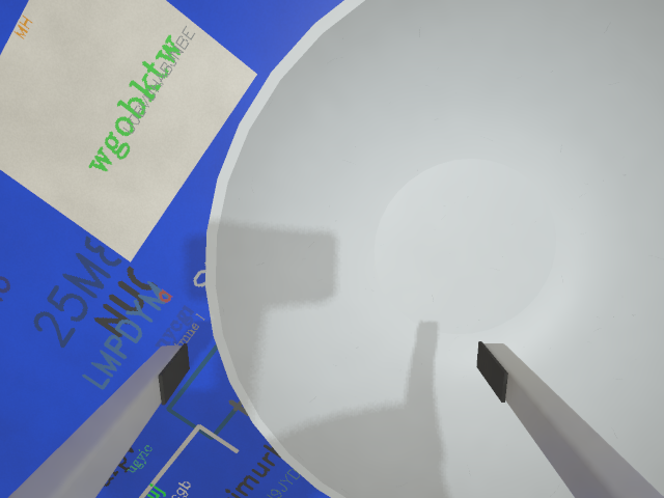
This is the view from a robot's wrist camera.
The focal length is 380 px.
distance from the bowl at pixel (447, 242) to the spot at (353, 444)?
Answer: 8.7 centimeters
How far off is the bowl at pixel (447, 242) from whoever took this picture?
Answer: 15.9 centimeters
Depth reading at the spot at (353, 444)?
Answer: 14.1 centimeters
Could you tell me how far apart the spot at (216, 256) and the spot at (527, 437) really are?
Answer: 13.8 centimeters
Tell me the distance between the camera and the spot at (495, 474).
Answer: 14.4 centimeters
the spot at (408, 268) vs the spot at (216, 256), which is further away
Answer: The spot at (408, 268)
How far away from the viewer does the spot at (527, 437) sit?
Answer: 15.1 centimeters
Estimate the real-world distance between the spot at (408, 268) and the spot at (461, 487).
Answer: 8.4 centimeters
